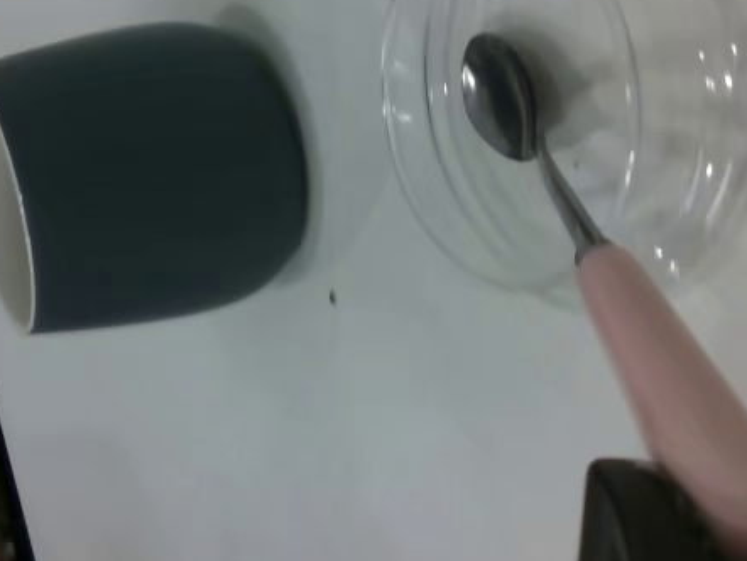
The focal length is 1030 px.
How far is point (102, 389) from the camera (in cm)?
59.0
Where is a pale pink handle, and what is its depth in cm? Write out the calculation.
Location: (700, 435)
Endpoints: (648, 447), (729, 388)
Size in the image = sqrt((729 - 648)**2 + (447 - 388)**2) = 100 px
Physical size ~ 1.1 cm
Distance = focal length * physical size / size in the image = 1030 * 1.1 / 100 = 11.3 cm
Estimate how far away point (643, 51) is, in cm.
19.3
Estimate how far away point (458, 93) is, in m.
0.243
